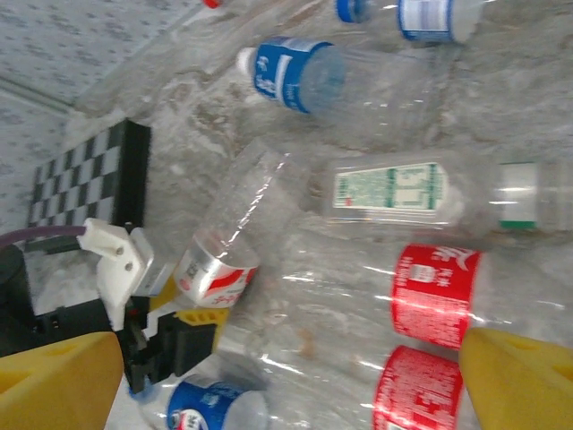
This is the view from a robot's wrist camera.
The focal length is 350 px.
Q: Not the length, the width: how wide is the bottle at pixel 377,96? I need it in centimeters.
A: Probably around 7.0cm.
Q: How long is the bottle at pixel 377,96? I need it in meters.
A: Probably 0.172m.
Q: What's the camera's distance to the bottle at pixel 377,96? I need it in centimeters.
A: Around 31.5cm.
